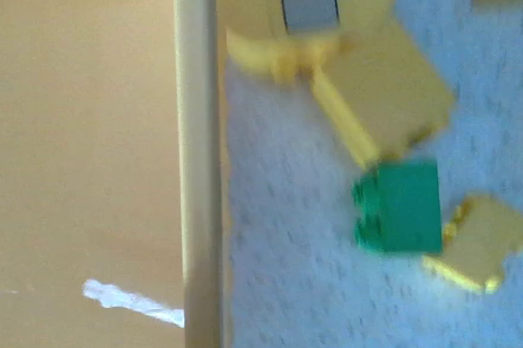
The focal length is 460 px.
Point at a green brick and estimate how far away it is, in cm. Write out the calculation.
Location: (394, 196)
Edge pixels: (395, 162), (399, 253)
Size in the image = sqrt((399 - 395)^2 + (253 - 162)^2) = 91 px
True size ≈ 3.1 cm
Distance = focal length * true size / size in the image = 460 * 3.1 / 91 = 15.7 cm
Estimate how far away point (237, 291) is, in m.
0.193
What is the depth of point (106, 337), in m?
0.194
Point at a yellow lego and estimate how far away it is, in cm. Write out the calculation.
Location: (486, 231)
Edge pixels: (454, 281), (506, 205)
Size in the image = sqrt((506 - 454)^2 + (281 - 205)^2) = 92 px
True size ≈ 3.3 cm
Distance = focal length * true size / size in the image = 460 * 3.3 / 92 = 16.5 cm
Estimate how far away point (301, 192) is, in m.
0.191
